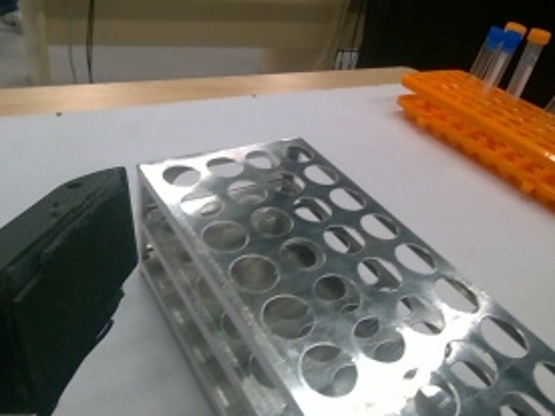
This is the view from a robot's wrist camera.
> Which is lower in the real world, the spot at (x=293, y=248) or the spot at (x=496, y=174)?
spot at (x=496, y=174)
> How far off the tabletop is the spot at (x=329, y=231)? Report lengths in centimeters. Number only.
7.1
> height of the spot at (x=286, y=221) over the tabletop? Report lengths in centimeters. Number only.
7.1
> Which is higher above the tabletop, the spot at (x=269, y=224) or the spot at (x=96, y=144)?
spot at (x=269, y=224)
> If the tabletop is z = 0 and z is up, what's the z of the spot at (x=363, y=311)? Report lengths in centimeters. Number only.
7.1
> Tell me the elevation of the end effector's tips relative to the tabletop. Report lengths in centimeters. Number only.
13.6
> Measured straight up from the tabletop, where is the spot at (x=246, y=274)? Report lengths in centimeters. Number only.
6.9
